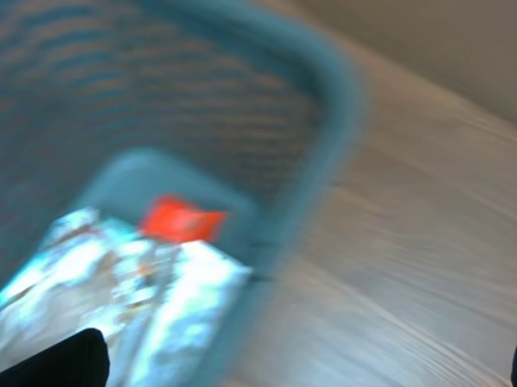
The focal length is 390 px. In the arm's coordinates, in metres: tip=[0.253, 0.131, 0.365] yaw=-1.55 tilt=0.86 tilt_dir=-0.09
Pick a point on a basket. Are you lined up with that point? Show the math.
Basket: pixel (108, 102)
Where the gripper would land, going straight down: (259, 371)
Error right in the image ≈ -0.183 m
Error up in the image ≈ 0.272 m
Image right, in the arm's axes = (cos(yaw), sin(yaw)) = (cos(-1.55), sin(-1.55)) = (0.021, -1.000)
Image up, in the arm's axes = (-sin(yaw), cos(yaw)) = (1.000, 0.021)
Move = error right · image right + error up · image up = -0.183 · (0.021, -1.000) + 0.272 · (1.000, 0.021) = (0.268, 0.189) m
Target = tip + move = (0.253, 0.131) + (0.268, 0.189) = (0.521, 0.320) m
Distance to move = √(0.268² + 0.189²) = 0.328 m
Lined up (within 0.02 m)? 0.328 ≥ 0.02, so no
